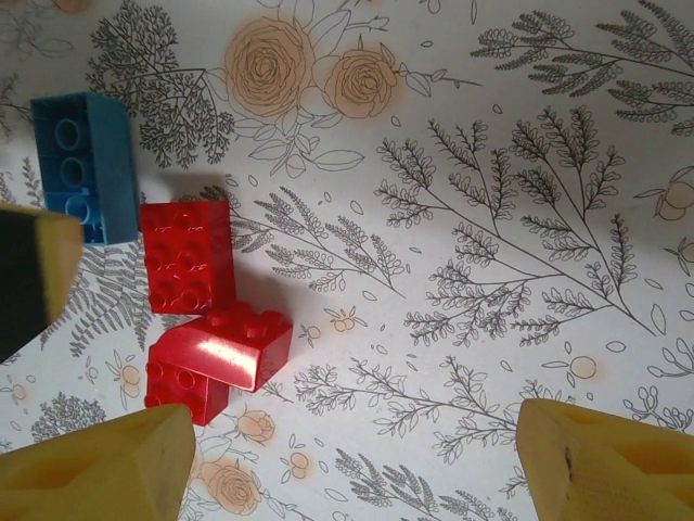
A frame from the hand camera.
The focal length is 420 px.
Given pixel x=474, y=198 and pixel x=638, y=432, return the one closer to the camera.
Pixel x=638, y=432 is in front.
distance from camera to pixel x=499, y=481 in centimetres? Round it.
I'd say 18 centimetres.
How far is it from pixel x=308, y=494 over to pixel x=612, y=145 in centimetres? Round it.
That's roughly 20 centimetres.
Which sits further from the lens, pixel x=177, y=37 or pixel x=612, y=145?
It would be pixel x=177, y=37.
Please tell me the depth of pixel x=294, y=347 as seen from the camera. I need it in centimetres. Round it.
Around 19 centimetres.
